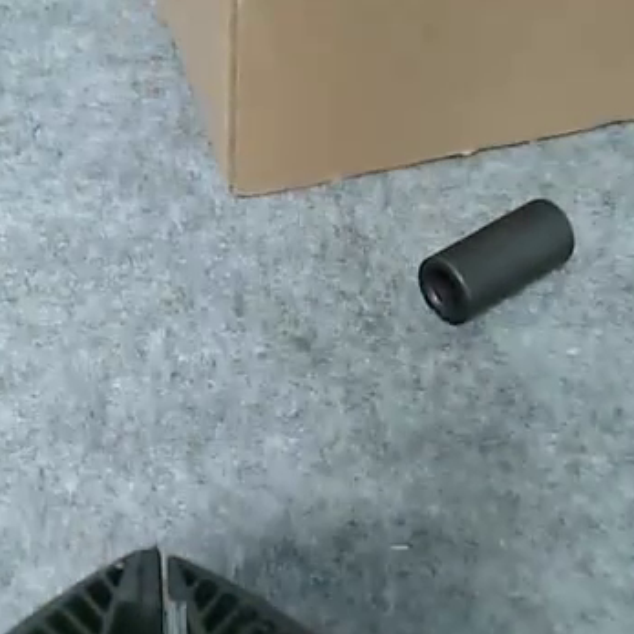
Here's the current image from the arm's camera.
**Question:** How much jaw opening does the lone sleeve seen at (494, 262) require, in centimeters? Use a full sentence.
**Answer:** To fit around the lone sleeve seen at (494, 262), the fingers should spread 1.8 centimeters.

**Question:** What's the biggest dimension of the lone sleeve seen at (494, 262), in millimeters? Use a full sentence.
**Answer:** The real-world length of the lone sleeve seen at (494, 262) comes to approximately 38 millimeters.

